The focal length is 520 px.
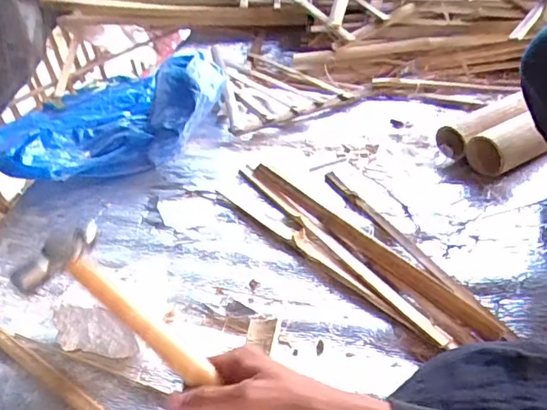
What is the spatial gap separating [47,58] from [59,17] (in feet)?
0.498

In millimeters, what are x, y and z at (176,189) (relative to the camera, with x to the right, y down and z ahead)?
(-180, -28, 953)

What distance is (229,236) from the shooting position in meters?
0.849

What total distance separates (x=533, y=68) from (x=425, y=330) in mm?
409

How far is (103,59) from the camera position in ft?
6.590

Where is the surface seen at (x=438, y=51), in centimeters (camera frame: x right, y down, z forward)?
(38.8, -36.1, 125.9)

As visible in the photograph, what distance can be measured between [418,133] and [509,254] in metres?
0.375

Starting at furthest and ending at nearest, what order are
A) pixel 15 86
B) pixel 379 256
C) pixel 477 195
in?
pixel 15 86 > pixel 477 195 > pixel 379 256

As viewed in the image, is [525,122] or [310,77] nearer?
[525,122]

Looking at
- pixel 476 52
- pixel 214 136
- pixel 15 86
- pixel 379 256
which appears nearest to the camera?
pixel 379 256

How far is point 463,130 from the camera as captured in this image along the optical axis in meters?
0.925

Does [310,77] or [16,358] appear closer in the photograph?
[16,358]

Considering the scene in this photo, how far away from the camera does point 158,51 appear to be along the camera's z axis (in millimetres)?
2186

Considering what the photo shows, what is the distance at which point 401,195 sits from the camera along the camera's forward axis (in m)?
0.889

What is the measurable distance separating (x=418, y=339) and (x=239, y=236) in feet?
1.075

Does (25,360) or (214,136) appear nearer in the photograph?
(25,360)

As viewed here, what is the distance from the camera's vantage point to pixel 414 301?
70.5cm

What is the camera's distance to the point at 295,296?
2.429 ft

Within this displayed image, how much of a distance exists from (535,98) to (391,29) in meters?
0.584

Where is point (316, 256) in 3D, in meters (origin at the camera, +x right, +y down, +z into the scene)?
(0.065, 0.078, 0.783)

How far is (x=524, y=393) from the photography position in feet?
1.380

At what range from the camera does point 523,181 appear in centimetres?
86.0

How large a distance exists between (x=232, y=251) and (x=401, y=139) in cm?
43.2
